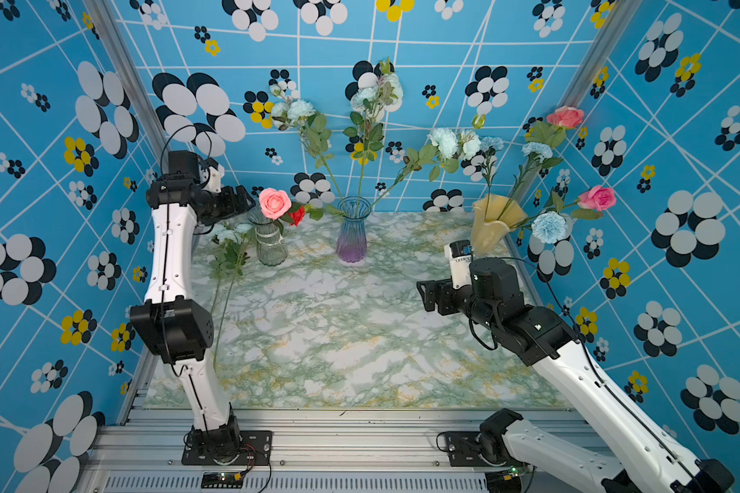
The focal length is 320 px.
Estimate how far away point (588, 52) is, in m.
0.818
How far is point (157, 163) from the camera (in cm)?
102.7
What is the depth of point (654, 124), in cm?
68.7
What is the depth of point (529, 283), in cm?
109.5
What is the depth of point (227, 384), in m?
0.847
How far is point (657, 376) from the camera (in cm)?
68.9
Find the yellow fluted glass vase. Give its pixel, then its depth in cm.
(492, 216), 100.1 cm
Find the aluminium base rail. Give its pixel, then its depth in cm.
(315, 453), 75.3 cm
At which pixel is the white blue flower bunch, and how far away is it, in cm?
(445, 148), 75.2 cm
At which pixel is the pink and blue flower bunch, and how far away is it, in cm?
(548, 216), 74.3 cm
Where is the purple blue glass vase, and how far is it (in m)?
(352, 239), 1.077 m
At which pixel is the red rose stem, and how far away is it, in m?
(318, 213), 0.884 m
